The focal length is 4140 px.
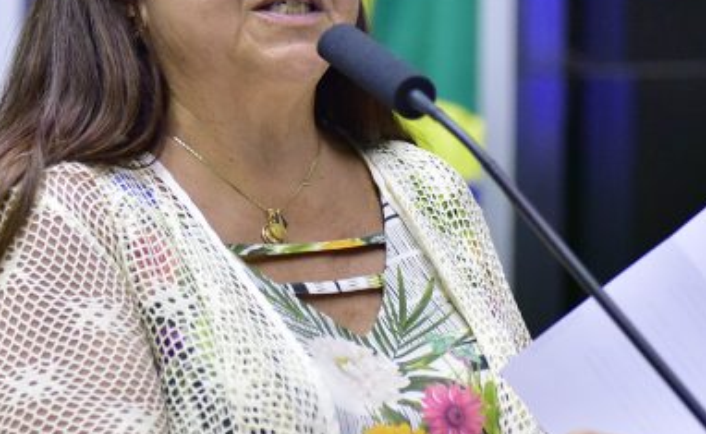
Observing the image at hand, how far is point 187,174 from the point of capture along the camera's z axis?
417 cm

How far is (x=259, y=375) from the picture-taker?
379cm

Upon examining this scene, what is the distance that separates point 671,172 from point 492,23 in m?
0.49

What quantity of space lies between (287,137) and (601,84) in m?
4.23

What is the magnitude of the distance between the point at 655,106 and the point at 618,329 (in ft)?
16.6

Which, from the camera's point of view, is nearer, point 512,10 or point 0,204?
point 0,204

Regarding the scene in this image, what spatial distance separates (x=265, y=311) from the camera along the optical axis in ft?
12.9

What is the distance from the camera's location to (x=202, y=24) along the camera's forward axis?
13.6 feet

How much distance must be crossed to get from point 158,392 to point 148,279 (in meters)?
0.15

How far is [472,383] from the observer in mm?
4053

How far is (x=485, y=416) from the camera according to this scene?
4.03m

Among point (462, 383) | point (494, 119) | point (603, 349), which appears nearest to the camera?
point (603, 349)

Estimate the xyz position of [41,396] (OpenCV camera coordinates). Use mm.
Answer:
(-269, 155, 3579)

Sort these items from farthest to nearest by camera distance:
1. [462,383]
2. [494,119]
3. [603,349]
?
[494,119] → [462,383] → [603,349]

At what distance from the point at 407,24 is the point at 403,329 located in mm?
4582

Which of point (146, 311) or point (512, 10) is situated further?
point (512, 10)

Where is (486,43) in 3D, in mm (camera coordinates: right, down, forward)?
(276, -358, 8533)

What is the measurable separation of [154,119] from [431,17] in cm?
451

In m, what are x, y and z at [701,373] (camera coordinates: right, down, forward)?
(0.29, 0.13, 3.40)

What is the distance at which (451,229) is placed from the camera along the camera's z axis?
4.43 meters

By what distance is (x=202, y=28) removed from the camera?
4144mm

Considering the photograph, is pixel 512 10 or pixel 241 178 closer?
pixel 241 178

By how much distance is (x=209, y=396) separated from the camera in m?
3.73
